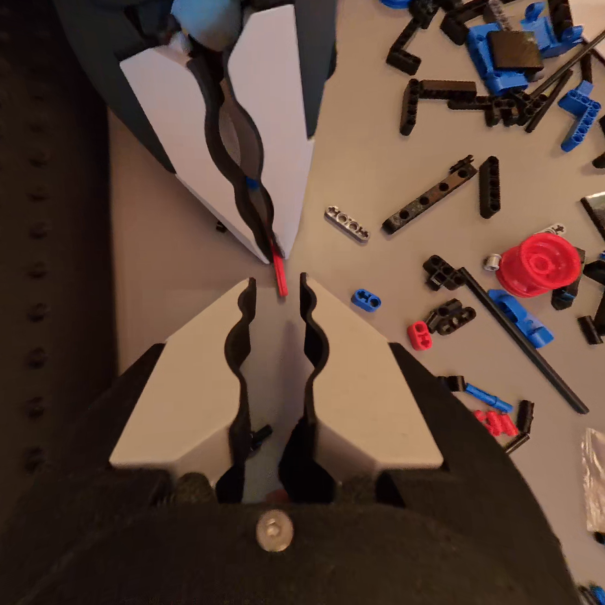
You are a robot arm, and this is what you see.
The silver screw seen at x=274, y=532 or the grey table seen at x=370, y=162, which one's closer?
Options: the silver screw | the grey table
the silver screw

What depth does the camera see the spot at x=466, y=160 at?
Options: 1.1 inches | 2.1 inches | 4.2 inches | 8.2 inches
8.2 inches

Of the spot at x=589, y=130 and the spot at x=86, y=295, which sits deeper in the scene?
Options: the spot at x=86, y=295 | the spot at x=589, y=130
the spot at x=589, y=130

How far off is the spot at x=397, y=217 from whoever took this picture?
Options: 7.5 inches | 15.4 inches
7.5 inches

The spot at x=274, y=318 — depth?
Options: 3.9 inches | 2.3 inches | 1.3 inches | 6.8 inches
6.8 inches

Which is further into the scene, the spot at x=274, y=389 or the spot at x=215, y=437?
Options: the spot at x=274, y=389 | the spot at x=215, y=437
the spot at x=274, y=389

